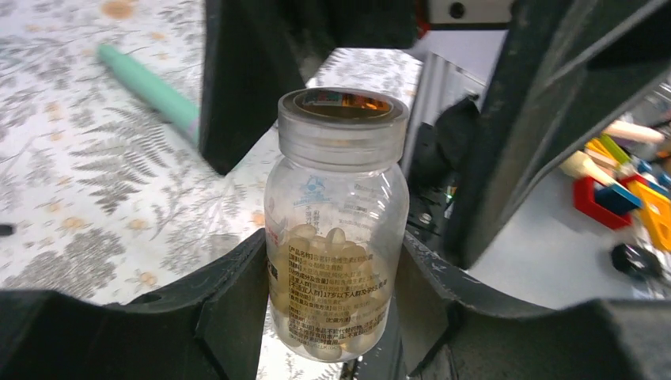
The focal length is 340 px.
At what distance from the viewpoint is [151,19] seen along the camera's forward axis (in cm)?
50.4

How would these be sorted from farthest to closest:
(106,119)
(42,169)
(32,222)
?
(106,119) → (42,169) → (32,222)

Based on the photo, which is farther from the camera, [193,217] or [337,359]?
[193,217]

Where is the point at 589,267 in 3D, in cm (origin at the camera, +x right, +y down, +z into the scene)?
(43.1, 12.6, 57.5)

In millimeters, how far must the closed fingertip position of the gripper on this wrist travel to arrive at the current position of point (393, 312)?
311

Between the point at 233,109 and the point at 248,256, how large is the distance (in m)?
0.049

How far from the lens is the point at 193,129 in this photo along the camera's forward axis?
411 millimetres

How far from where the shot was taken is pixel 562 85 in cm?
6.8

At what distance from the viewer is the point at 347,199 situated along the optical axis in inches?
3.92

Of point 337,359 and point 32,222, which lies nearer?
point 337,359

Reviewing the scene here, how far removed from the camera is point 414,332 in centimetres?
10.5

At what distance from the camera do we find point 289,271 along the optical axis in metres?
0.111

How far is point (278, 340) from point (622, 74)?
364mm

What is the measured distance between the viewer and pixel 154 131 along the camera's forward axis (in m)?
0.425

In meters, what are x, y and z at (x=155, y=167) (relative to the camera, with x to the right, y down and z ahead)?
(-0.217, -0.031, 0.405)

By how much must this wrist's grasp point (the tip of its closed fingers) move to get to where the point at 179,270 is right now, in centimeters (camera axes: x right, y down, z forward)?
(-16.7, 6.4, 21.4)

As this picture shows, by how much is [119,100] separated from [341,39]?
1.312 ft

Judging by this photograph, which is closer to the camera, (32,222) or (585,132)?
(585,132)

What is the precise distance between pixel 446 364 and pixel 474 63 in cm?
75.3

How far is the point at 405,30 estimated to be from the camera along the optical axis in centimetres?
12.7

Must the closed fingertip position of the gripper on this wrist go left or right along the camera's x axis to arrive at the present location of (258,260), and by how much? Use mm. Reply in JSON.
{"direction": "left", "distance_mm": 25}

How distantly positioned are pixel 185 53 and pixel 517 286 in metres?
0.601

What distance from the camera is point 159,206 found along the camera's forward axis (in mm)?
386

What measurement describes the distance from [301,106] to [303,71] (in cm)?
4.5

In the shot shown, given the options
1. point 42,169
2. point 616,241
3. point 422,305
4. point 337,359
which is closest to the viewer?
point 422,305

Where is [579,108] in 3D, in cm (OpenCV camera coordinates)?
(5.9, -2.1, 8.2)

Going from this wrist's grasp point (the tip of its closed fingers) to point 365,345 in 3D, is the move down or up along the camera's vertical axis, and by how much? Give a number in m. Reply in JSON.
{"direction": "down", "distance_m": 0.036}
